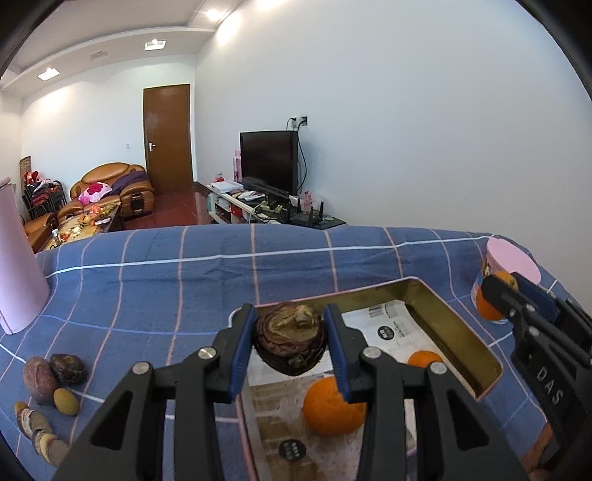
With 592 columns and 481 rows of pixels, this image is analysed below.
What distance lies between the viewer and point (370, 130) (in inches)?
40.61

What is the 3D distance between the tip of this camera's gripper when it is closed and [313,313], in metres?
0.027

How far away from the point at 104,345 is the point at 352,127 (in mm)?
1368

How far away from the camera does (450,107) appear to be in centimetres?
64.0

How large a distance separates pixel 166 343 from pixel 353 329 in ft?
0.614

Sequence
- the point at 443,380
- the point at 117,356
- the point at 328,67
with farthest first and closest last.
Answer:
the point at 328,67, the point at 117,356, the point at 443,380

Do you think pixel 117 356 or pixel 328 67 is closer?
pixel 117 356

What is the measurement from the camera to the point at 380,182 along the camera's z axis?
1.094 metres

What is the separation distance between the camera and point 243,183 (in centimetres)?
198.4

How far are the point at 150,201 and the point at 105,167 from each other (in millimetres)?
1226

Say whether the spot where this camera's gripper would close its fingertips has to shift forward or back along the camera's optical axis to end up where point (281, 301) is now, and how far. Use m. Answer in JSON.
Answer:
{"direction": "forward", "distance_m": 0.110}

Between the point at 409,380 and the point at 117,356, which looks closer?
the point at 409,380

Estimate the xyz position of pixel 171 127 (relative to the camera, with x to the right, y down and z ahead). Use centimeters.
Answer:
(-211.1, -225.6, 321.6)

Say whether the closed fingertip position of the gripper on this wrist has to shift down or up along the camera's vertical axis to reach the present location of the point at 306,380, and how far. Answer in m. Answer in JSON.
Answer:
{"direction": "down", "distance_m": 0.071}

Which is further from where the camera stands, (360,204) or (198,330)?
(360,204)

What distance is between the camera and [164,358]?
17.4 cm

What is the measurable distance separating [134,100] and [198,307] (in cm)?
437.5

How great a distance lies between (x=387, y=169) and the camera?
1034 millimetres

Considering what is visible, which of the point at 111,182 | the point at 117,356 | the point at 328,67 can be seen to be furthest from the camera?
the point at 111,182

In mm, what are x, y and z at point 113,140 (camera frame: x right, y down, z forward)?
(-2985, -1909, 2624)

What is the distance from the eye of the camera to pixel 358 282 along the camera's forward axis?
254 millimetres

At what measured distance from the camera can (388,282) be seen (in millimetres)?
215

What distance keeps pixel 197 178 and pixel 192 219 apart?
1.743 metres

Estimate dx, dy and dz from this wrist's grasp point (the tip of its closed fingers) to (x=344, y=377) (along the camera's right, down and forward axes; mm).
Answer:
(20, 10, -60)

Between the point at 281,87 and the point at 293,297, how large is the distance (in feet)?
5.986

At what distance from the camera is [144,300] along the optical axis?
225mm

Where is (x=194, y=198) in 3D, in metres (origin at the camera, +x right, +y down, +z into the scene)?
(-1.518, -0.869, 3.346)
